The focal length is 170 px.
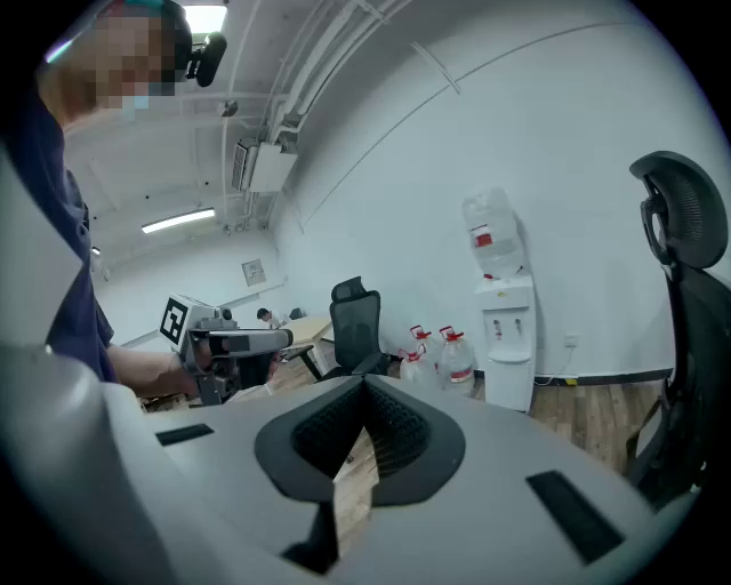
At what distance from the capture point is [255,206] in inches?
109.40

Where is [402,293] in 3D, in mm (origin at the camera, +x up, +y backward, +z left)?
(-19, -1571, -341)

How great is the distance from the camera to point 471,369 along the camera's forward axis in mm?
1099

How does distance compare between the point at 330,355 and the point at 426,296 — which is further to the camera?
the point at 330,355

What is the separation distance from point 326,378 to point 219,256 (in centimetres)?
366.6

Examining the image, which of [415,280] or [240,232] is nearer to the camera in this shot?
[415,280]

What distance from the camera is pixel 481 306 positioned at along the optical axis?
2.684 feet

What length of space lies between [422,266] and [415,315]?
0.472 metres

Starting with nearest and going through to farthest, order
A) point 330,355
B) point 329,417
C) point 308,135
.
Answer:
point 329,417 → point 308,135 → point 330,355

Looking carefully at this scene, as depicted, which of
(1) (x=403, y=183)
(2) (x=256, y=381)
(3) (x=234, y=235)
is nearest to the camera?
(2) (x=256, y=381)

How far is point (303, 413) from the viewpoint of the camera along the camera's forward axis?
0.208ft

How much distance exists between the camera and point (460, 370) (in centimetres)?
107.2

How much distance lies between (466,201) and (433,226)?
0.408m

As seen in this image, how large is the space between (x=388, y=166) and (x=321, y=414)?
160.3cm

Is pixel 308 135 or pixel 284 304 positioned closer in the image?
pixel 308 135

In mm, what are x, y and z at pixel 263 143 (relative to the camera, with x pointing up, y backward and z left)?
(1629, -1377, 1129)

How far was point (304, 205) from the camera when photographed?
232.9 cm

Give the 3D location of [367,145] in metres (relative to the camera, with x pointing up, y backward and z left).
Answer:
(1.312, -1.281, -0.013)

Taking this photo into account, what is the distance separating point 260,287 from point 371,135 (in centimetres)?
362.7

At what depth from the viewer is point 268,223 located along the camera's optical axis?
3602 mm

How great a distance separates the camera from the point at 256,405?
6.4cm

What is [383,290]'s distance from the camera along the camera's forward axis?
1.749 metres

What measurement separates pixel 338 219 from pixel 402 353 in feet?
5.506
